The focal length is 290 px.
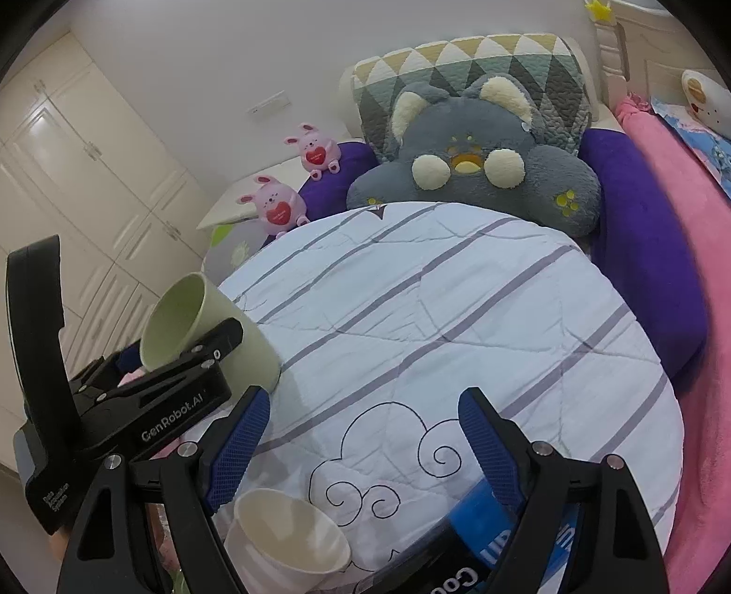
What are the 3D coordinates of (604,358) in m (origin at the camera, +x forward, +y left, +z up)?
(0.131, -0.150, -0.035)

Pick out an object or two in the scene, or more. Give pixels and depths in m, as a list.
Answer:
- quilt (438, 313): 0.203 m
- blue label (482, 519): 0.080 m
- green cup (180, 318): 0.201 m
- white cup (288, 543): 0.111 m

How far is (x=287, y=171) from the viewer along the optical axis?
1221 millimetres

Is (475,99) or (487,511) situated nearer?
(487,511)

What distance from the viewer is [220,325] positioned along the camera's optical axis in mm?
166

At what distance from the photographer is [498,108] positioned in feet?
1.657

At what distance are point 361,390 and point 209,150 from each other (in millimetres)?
1773

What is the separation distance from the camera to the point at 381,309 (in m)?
0.229

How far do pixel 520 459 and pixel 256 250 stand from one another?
103.8 centimetres

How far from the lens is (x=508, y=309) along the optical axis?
18.0 cm

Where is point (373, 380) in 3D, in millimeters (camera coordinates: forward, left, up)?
(196, -6, -58)

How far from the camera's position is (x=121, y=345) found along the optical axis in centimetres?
129.6

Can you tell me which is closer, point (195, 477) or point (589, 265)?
point (195, 477)

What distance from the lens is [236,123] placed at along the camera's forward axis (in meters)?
1.161

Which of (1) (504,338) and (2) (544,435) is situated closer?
(2) (544,435)

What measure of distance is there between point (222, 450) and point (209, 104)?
1.617m

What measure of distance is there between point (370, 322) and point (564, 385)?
149 mm

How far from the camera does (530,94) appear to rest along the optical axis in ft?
1.613
